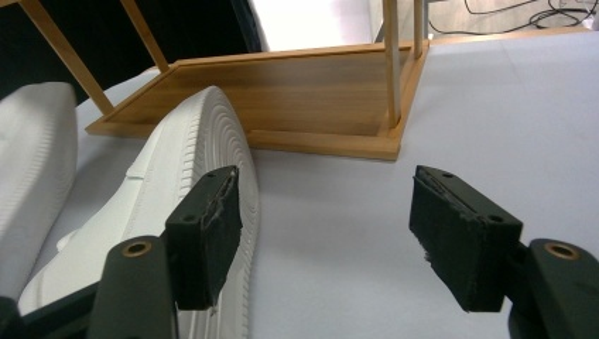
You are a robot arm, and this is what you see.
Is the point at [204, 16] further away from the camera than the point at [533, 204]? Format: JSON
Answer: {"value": true}
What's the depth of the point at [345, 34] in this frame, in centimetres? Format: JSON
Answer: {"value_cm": 189.0}
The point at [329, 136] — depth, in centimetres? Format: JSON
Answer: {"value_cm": 29.8}
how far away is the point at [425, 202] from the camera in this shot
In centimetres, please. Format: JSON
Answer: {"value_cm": 9.0}
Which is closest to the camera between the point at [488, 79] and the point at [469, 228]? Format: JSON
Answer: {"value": "point at [469, 228]"}
